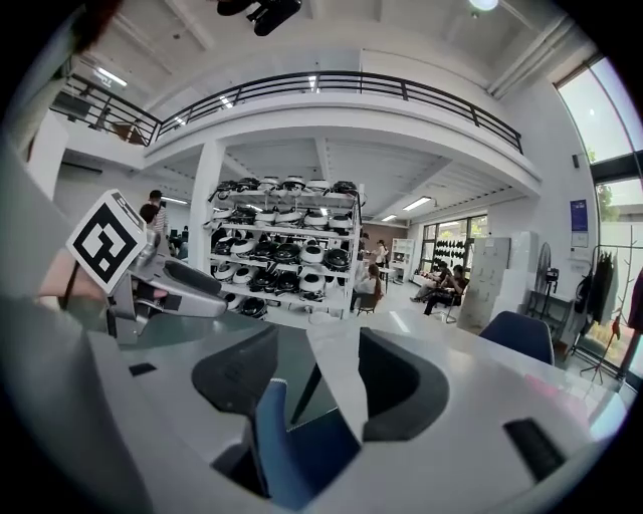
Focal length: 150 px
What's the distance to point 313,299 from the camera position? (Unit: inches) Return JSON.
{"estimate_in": 68.5}

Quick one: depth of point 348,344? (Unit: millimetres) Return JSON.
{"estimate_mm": 466}

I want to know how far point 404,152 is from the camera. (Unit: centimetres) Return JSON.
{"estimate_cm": 206.7}

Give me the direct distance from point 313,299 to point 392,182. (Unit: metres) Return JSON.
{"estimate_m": 3.238}

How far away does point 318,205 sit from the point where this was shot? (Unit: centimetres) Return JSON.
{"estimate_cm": 219.2}

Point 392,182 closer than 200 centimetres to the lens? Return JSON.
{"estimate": false}

